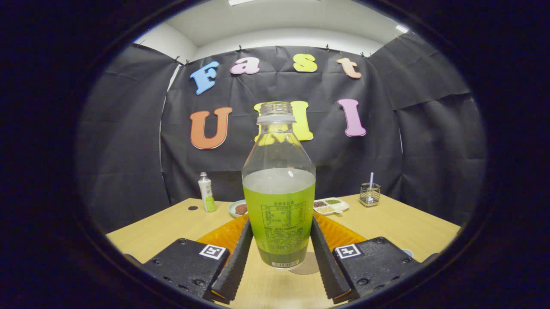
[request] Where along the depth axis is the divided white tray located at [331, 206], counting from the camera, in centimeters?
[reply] Approximately 52.2 cm.
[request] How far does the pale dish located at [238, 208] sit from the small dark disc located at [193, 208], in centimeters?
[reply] About 26.3 cm.
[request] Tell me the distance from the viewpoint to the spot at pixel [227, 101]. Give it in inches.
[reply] About 31.5 in.
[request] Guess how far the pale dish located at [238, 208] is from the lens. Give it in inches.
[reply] 22.0 in.
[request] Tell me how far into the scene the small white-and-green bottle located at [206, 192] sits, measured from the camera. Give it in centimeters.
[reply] 53.2 cm or so.
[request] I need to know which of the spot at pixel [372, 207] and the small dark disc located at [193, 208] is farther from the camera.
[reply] The small dark disc located at [193, 208] sits farther back.
